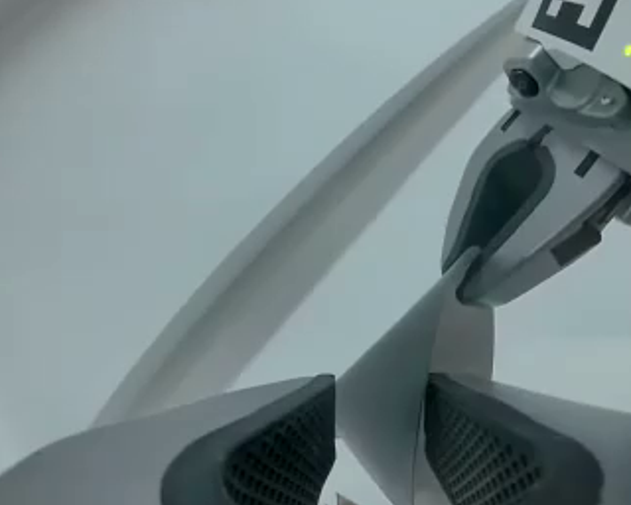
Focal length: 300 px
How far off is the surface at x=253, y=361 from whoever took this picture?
It's roughly 680 millimeters from the lens.
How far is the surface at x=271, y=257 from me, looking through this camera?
731 millimeters from the camera.
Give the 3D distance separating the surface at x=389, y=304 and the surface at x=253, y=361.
Best guess: 345 millimeters.
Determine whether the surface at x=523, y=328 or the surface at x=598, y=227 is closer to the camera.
The closer one is the surface at x=598, y=227.
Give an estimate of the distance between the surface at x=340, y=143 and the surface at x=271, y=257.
Close to 315 millimeters.
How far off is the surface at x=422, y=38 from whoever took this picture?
I'd say 706 millimeters.
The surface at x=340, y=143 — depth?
Approximately 624 millimeters.
